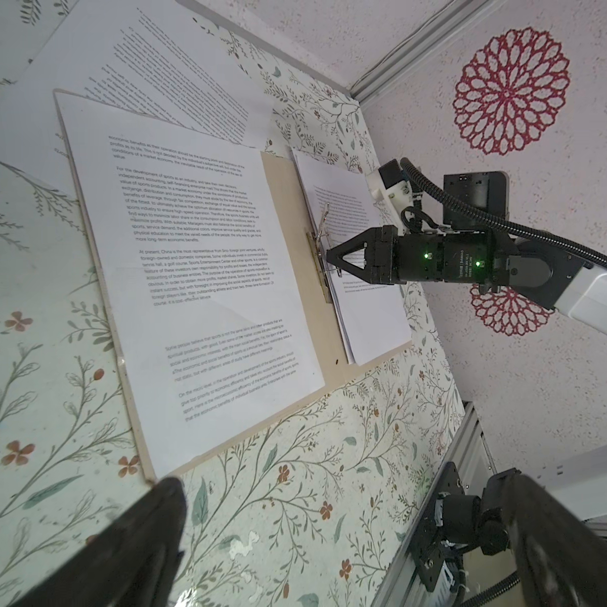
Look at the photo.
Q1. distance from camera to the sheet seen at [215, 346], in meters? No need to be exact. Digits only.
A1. 0.32

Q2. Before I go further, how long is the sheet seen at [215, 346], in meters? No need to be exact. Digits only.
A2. 0.30

